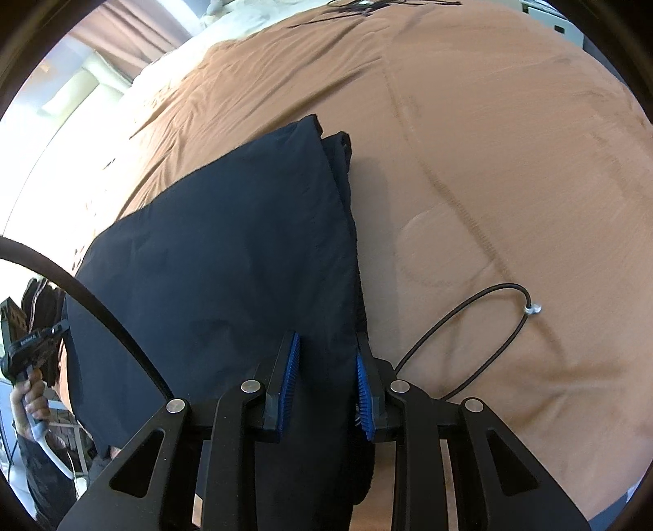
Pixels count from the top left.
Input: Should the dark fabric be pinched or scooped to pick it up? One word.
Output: Pinched
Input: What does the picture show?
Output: A gripper with two black jaws is over a dark folded cloth on a bed with a tan cover, while a person's hand holds a device at the left edge.
Input: Depth estimate for point column 329, row 152, please. Answer in m. Leave out the unit.
Output: 0.148
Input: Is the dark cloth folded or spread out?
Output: Folded
